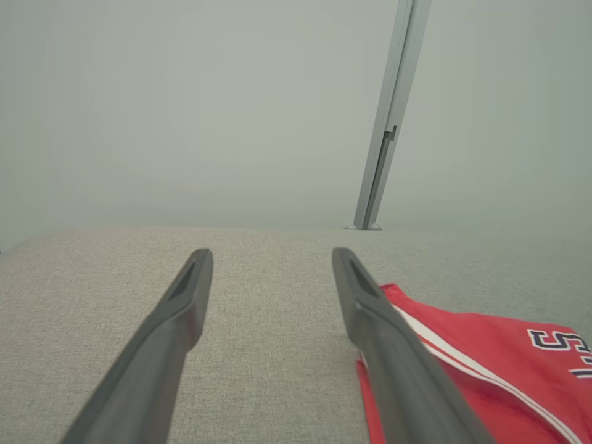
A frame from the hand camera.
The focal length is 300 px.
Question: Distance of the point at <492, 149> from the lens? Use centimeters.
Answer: 80 cm.

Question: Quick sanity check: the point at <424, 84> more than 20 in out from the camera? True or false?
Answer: True.

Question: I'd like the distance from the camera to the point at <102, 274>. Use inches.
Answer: 13 in.

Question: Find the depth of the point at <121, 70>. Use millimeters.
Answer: 610 mm.

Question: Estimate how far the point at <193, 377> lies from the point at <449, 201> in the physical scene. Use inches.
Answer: 32 in.

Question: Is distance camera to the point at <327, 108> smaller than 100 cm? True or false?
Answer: True.

